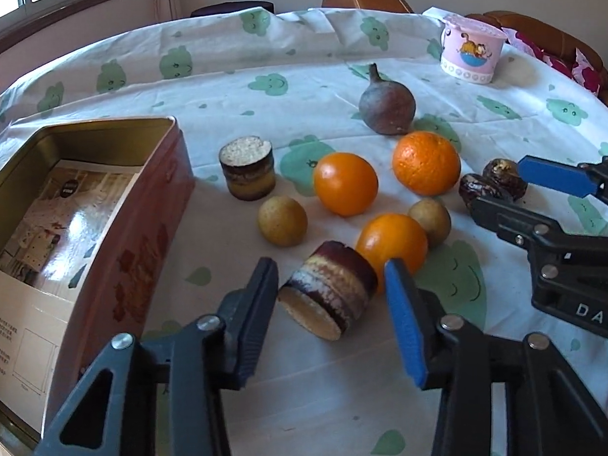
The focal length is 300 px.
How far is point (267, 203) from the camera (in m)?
0.153
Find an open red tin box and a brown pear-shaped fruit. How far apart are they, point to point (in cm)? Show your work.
Open red tin box: pixel (143, 246), depth ≈ 12.1 cm
Brown pear-shaped fruit: pixel (387, 104), depth ≈ 22.4 cm
Offset across the image ≈ 16.3 cm
Depth offset = 22.4 - 12.1 = 10.3 cm
Total distance = √(offset across the image² + depth offset²) = √(16.3² + 10.3²) = 19.3 cm
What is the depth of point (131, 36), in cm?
30.4
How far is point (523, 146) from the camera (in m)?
0.263
